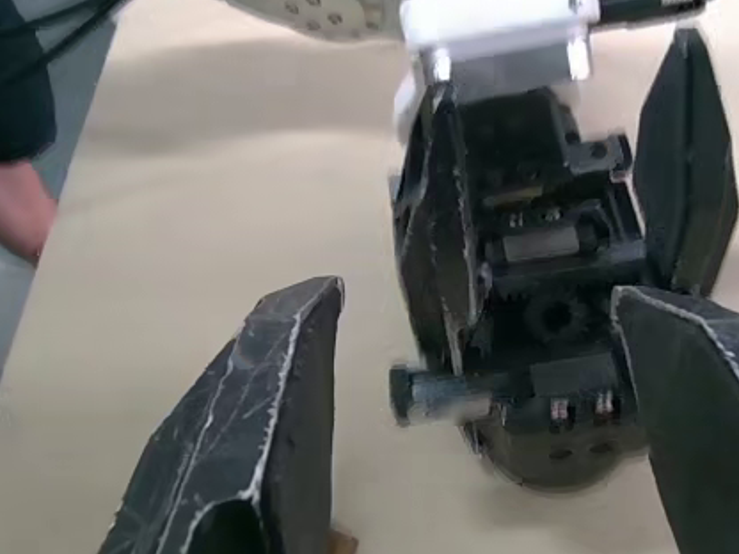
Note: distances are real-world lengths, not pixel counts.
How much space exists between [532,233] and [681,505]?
0.095m

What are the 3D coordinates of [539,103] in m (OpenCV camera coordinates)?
(0.044, -0.045, 0.175)

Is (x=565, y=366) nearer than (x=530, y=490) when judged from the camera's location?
Yes

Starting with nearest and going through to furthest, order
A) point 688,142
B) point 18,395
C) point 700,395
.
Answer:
point 700,395
point 688,142
point 18,395

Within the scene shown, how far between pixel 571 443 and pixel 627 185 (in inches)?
2.62

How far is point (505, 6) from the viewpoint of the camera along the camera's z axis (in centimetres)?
16.3

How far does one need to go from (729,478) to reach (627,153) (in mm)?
116

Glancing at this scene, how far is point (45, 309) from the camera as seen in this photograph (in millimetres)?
270

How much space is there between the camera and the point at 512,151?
17.6 centimetres

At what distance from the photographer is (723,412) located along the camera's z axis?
69mm

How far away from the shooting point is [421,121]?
134 mm

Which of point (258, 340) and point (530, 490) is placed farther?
point (530, 490)

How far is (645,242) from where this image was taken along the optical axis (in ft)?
0.525

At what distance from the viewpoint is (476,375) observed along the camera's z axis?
0.156 m

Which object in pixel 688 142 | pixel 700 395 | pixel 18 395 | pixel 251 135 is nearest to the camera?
pixel 700 395

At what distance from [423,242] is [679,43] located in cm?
6.6

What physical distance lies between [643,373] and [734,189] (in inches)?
2.67

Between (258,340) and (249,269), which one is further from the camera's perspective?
(249,269)

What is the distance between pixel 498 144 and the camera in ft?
0.584

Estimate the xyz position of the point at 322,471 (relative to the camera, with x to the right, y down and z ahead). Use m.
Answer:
(-0.005, 0.021, 0.079)

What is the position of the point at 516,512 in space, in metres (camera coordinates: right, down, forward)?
(0.041, 0.065, 0.194)

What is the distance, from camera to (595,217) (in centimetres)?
16.9

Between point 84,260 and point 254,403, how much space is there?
0.770ft
